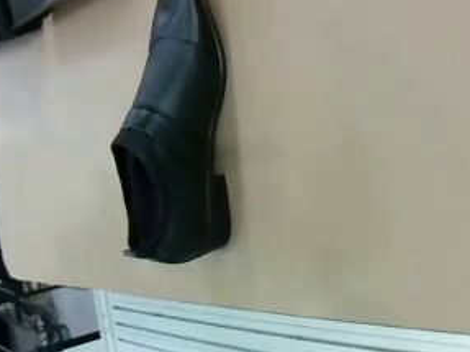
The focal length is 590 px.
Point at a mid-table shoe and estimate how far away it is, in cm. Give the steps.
Position in the image: (174, 125)
Edge pixels: (122, 119), (219, 117)
Size in the image = sqrt((219 - 122)^2 + (119 - 117)^2) = 97 px
Physical size ≈ 8.8 cm
Distance from the camera = focal length * physical size / size in the image = 590 * 8.8 / 97 = 53.5 cm
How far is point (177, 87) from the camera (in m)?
0.510
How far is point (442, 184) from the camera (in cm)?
41.1
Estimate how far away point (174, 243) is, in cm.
52.5
